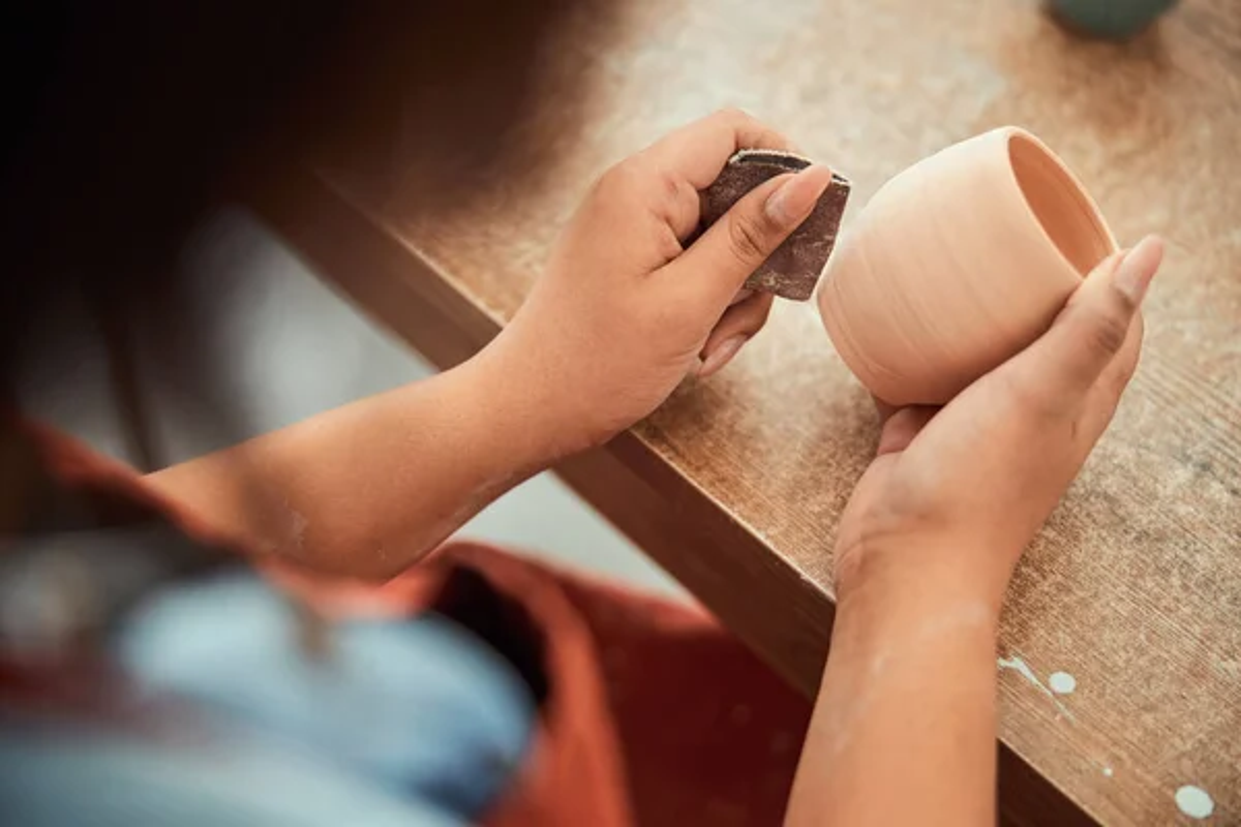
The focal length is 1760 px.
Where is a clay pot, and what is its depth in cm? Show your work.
Pixel: (958, 265)
Endpoints: (846, 362), (1068, 170)
Size in pixels = sqrt((1068 - 846)^2 + (362 - 170)^2) = 294 px
Physical size: about 8.3 cm
Distance from the camera = focal length * physical size / size in pixels = 1760 * 8.3 / 294 = 49.7 cm
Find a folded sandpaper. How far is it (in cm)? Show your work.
Pixel: (805, 238)
Endpoints: (737, 154), (818, 282)
Size in pixels = sqrt((818 - 737)^2 + (282 - 154)^2) = 151 px
Physical size: about 4.5 cm
Distance from the camera = focal length * physical size / size in pixels = 1760 * 4.5 / 151 = 52.5 cm
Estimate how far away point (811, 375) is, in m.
0.556
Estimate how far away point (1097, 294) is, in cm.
48.3
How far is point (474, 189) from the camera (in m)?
0.595
